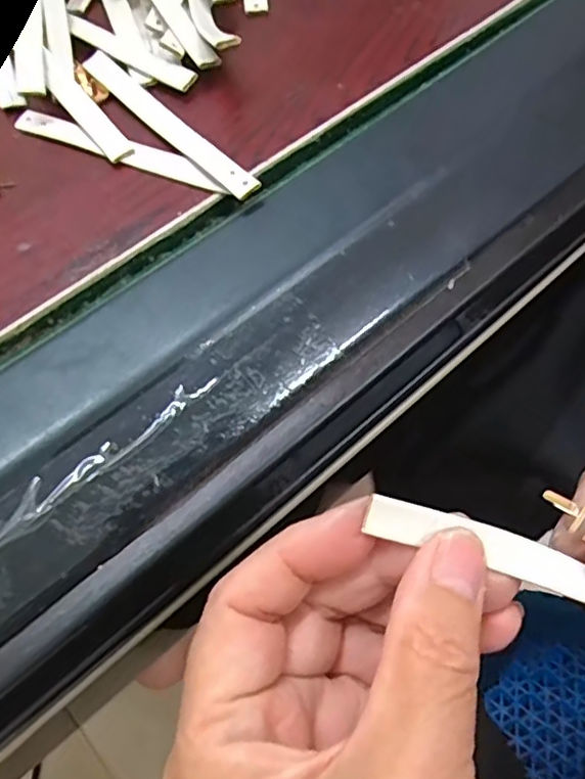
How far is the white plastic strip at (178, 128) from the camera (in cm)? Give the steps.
Endpoints: (88, 59), (250, 193)
Actual size ≈ 7.8 cm
Size in the image = √((250 - 88)² + (193 - 59)²) = 210 px
Focal length ≈ 610 px
Depth = focal length · actual size / size in the image = 610 · 7.8 / 210 = 22.7 cm
